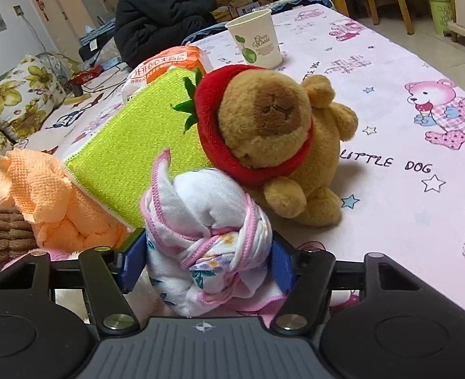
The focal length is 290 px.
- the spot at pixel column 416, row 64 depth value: 10.2 inches
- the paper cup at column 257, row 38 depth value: 13.5 inches
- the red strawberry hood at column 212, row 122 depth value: 4.9 inches
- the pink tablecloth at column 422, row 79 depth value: 9.2 inches
